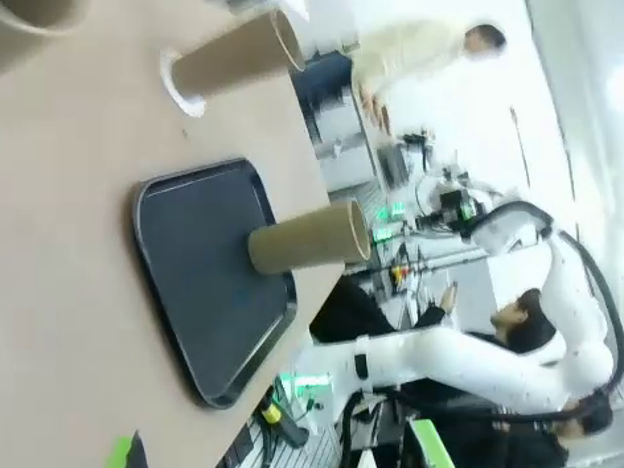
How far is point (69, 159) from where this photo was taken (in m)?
0.382

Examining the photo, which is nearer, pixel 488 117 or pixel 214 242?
pixel 214 242

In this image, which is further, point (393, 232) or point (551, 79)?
point (551, 79)

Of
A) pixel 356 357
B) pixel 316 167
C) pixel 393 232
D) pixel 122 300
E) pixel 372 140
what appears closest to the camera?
pixel 122 300

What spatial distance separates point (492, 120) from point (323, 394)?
108.91 inches

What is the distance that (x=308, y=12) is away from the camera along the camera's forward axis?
3.176 metres

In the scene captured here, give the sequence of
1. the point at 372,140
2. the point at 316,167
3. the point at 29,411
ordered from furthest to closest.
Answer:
the point at 372,140 → the point at 316,167 → the point at 29,411

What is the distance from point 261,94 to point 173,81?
318mm

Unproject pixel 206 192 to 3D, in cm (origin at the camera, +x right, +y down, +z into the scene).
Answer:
(-13.4, -5.5, 60.4)

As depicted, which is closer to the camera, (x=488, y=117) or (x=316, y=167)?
(x=316, y=167)

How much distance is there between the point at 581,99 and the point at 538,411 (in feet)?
11.010

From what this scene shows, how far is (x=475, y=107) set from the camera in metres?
3.186

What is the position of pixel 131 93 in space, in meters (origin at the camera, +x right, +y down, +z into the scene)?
(-0.199, -0.161, 0.495)

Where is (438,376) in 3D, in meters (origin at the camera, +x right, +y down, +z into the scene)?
(0.262, 0.287, 0.929)

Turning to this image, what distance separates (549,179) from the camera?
3.284 metres

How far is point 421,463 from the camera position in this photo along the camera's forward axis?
0.114 meters

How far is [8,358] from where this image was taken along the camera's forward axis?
10.82 inches

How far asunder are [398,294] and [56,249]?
253.0cm

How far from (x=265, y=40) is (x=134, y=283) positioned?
0.316 metres

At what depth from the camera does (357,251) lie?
627 millimetres

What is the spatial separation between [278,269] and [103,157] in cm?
31.9

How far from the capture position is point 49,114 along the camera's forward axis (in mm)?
368

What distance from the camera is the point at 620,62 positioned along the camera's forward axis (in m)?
2.691
